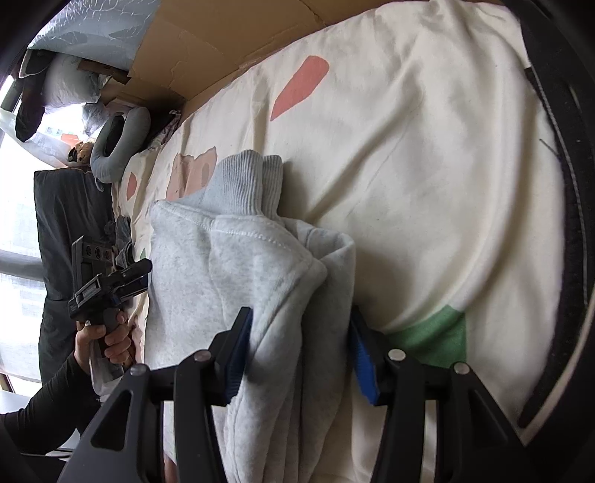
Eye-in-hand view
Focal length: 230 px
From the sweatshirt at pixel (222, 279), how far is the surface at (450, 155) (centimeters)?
14.3 centimeters
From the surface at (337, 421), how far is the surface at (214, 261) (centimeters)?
12.2 centimeters
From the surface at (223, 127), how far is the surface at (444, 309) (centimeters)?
29.9 centimeters
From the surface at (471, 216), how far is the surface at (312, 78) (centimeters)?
17.2 centimeters
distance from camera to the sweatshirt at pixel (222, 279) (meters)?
0.128 meters
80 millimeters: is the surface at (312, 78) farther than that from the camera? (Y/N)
Y
